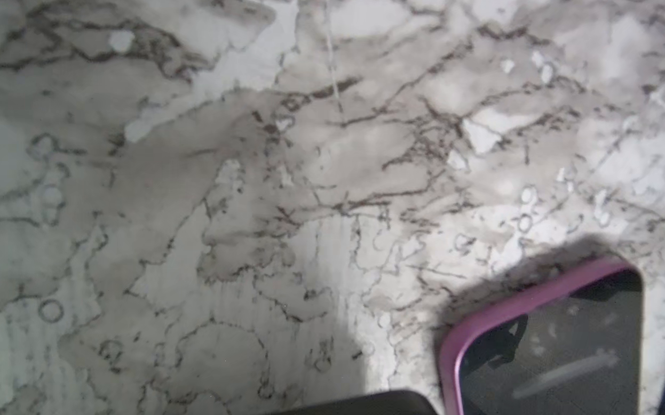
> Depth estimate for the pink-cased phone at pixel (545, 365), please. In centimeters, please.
11.9 centimeters.
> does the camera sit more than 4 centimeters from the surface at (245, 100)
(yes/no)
yes
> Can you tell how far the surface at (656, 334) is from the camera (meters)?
About 0.145 meters from the camera.
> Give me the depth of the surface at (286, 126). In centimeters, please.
About 8.3 centimeters.
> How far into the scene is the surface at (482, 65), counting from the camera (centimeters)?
Approximately 10.1 centimeters.
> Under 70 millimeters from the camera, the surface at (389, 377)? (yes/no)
no
